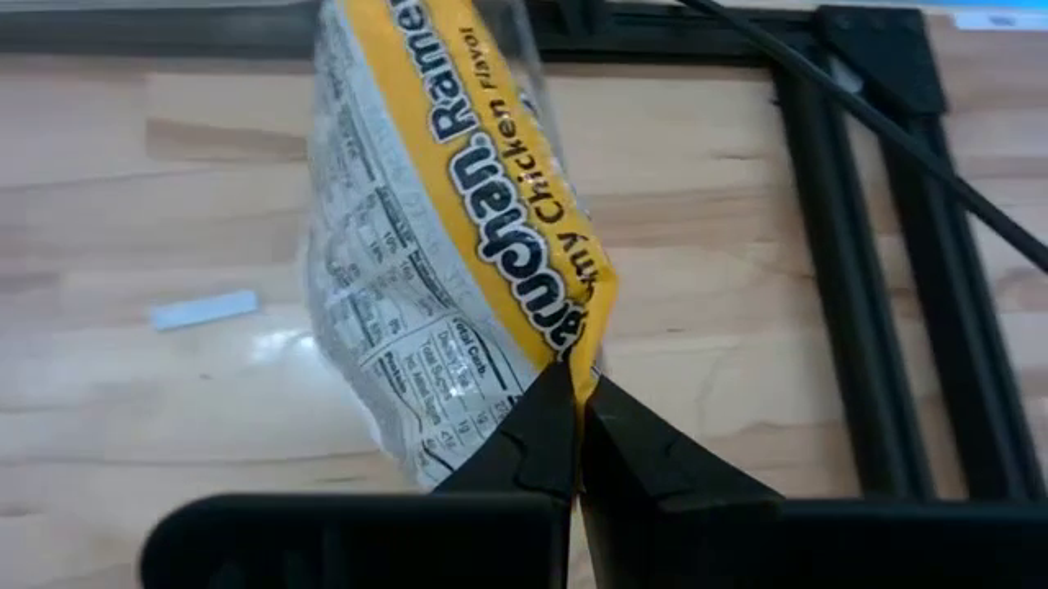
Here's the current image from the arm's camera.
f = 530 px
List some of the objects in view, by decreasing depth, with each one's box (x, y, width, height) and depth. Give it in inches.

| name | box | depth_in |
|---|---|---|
| black metal frame | [0, 0, 1045, 501] | 10.6 |
| white paper strip | [149, 290, 110, 40] | 8.2 |

